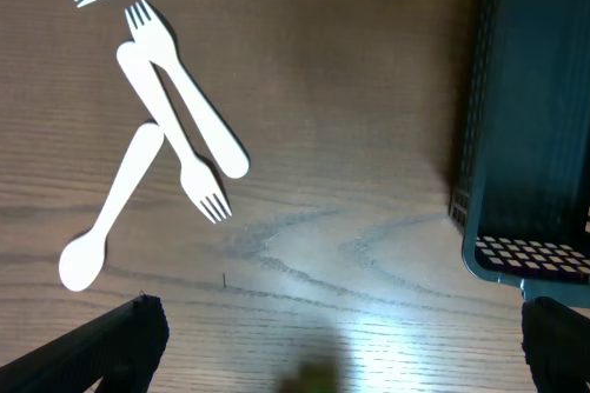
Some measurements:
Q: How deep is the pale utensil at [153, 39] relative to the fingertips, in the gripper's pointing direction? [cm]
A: around 25.1 centimeters
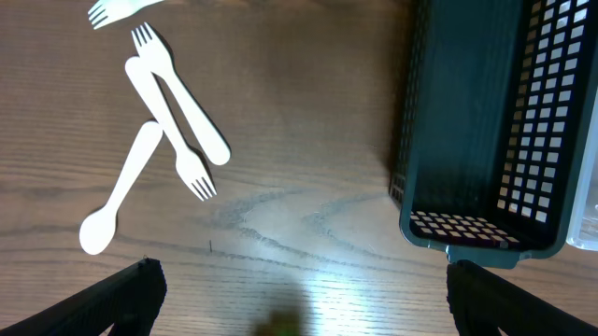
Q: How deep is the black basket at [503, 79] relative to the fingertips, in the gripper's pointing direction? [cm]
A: around 23.9 centimeters
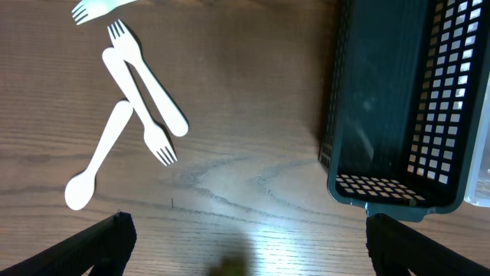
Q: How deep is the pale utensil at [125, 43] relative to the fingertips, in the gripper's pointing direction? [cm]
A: around 25.1 centimeters
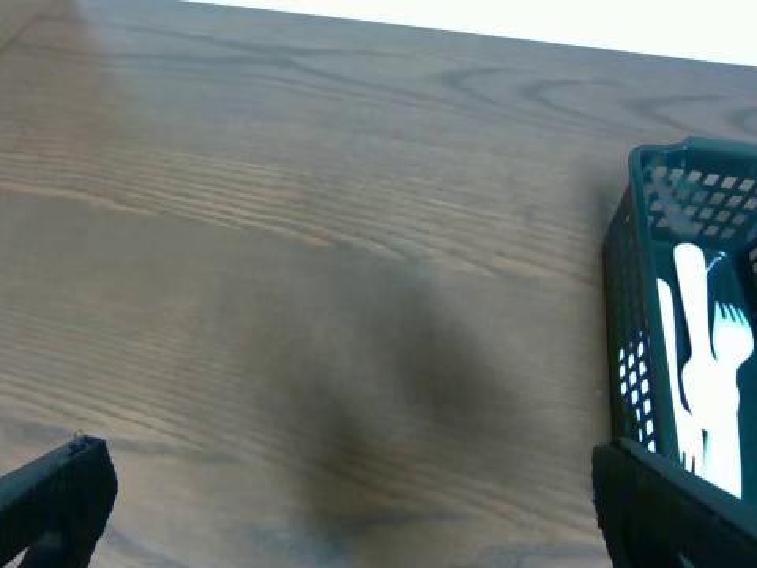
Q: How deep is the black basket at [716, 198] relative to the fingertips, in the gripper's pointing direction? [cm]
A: around 29.6 centimeters
